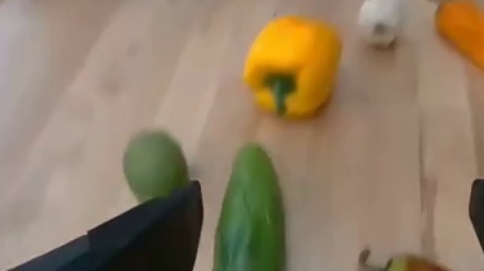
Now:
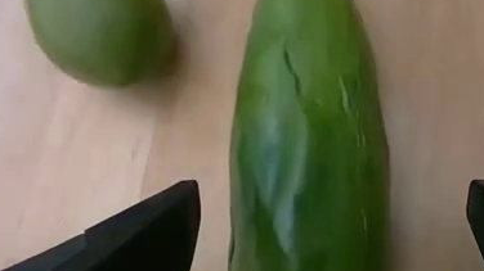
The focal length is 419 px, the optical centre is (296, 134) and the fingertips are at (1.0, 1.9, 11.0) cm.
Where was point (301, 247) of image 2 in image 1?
out of view
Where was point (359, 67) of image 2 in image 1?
[275, 205]
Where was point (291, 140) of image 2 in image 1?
[243, 232]
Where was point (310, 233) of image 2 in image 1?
[248, 267]
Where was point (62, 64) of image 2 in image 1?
[137, 192]
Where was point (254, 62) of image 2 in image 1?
[230, 198]
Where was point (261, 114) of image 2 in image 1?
[231, 221]
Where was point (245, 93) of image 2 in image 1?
[224, 211]
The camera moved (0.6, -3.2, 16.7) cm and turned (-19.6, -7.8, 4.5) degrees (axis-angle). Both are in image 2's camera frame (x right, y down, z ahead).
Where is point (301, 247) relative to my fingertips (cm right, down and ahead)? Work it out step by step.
Same point in image 1: out of view, so can't triangulate
Depth ≈ 10.1 cm
Right of the camera = (x - centre x) * depth / focal length = (301 - 296) * 10.1 / 419 = 0.1 cm
Down from the camera = (y - centre y) * depth / focal length = (247 - 134) * 10.1 / 419 = 2.7 cm
From the fingertips = (right, down, depth) - fingertips = (0.1, 2.7, 10.1) - (1.0, 1.9, 11.0) = (-0.9, 0.8, -0.9) cm
Between the fingers? yes
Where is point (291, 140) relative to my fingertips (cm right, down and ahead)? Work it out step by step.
Same point in image 1: (243, 232)
Lens distortion: small
Corrected for the turn = (243, 232) rotated by (19.6, 7.8, -4.5) degrees = (303, 88)
Disparity in y = 88 - 140 = -52 px
Pixels from centre = 88 - 134 = -46 px
Depth = (focal length * move down - pixels from centre * move ahead) / disparity = (419 * (-3.2) - (-46) * 16.7) / (-52) = (-1340.8 - (-768.2)) / (-52) = -572.6 / (-52) = 11.0 cm
Right of the camera = (x - centre x) * depth / focal length = (291 - 296) * 11.0 / 419 = -0.1 cm
Down from the camera = (y - centre y) * depth / focal length = (140 - 134) * 11.0 / 419 = 0.2 cm
From the fingertips = (right, down, depth) - fingertips = (-0.1, 0.2, 11.0) - (1.0, 1.9, 11.0) = (-1.1, -1.7, 0.0) cm
Between the fingers? maybe
